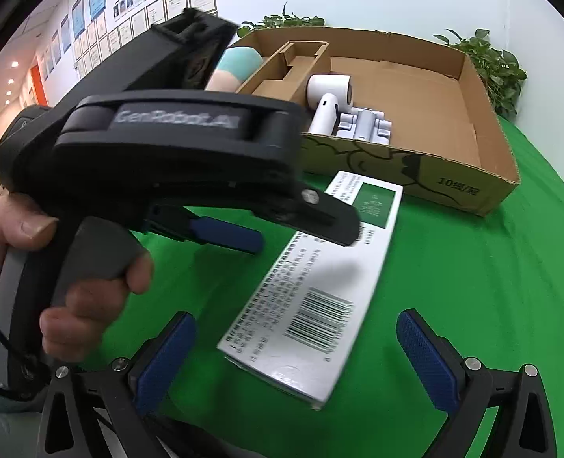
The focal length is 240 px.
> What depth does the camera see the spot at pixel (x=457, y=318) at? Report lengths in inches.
About 5.6 in.
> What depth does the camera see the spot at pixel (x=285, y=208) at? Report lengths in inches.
About 3.4 in.
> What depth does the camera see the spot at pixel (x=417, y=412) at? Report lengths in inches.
About 4.2 in.
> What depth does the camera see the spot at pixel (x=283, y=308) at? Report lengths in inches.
About 5.0 in.
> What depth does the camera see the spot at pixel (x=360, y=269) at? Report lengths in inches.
About 5.4 in.
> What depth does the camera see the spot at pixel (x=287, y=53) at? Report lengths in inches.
About 13.6 in.
